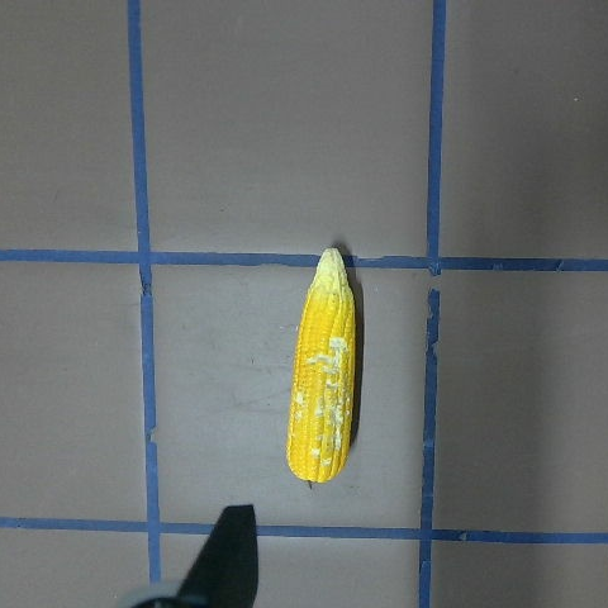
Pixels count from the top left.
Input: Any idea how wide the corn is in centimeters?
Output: 4.6 centimetres
